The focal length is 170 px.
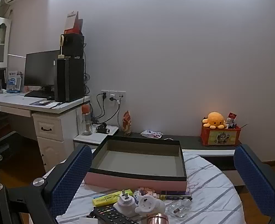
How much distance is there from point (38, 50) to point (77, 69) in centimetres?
78.0

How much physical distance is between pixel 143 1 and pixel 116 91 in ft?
2.93

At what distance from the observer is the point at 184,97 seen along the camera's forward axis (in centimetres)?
149.0

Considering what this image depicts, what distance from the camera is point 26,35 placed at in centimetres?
167.6

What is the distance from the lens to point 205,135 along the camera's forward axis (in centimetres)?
134.6

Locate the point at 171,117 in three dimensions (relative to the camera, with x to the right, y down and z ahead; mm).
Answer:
(315, 51, 1557)

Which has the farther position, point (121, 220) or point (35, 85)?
point (35, 85)

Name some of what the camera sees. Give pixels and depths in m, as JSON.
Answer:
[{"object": "pink box", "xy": [137, 168], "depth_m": 0.531}, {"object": "yellow highlighter", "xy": [108, 198], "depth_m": 0.362}, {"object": "dark pen", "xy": [175, 197], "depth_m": 0.385}, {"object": "white travel adapter", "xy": [150, 205], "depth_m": 0.310}, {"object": "small white plug", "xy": [125, 205], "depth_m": 0.327}]

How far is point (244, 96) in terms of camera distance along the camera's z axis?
1.38 meters

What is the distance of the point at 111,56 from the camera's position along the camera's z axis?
152.5cm

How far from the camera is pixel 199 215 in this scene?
0.32 metres

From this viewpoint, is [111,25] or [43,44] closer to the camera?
[111,25]

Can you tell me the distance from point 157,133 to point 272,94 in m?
1.25

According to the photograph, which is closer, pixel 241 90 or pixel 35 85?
pixel 241 90

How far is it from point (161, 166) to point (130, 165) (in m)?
0.10

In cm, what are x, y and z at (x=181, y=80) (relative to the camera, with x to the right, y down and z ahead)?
(38.9, -27.9, 145.8)

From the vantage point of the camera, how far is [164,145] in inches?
24.36

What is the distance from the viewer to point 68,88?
52.26 inches
